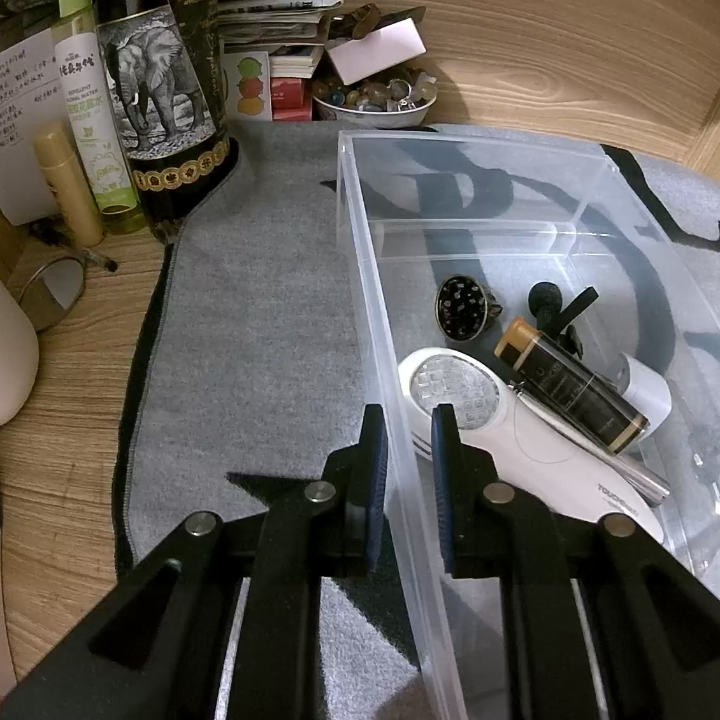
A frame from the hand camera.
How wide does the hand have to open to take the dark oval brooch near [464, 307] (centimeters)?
Around 3.1 cm, I'd say.
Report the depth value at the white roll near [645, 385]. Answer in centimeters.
Around 15.6 cm.
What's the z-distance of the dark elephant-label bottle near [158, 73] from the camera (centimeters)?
Roughly 13.4 cm.
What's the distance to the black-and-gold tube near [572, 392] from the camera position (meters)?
0.159 m.
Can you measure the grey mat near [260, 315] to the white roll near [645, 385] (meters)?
~0.195 m
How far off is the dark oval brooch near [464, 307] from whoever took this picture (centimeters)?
Roughly 19.5 cm.
